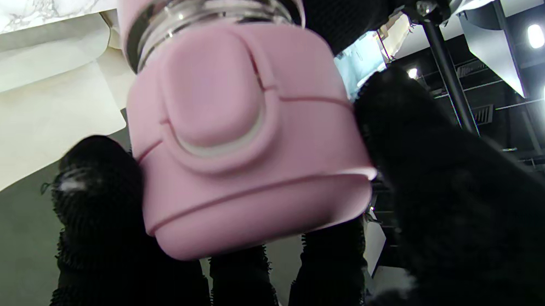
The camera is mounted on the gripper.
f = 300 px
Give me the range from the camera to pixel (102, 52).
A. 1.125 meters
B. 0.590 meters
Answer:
B. 0.590 meters
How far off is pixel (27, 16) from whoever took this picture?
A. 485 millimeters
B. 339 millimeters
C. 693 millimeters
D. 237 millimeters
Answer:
B. 339 millimeters
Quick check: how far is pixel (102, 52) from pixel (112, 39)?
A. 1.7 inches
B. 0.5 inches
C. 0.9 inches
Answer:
A. 1.7 inches
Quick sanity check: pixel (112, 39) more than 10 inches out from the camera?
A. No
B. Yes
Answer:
B. Yes
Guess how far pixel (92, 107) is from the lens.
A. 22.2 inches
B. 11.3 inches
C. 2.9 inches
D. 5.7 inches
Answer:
A. 22.2 inches
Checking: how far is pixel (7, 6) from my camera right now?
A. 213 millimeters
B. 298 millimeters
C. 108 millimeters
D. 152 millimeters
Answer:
B. 298 millimeters
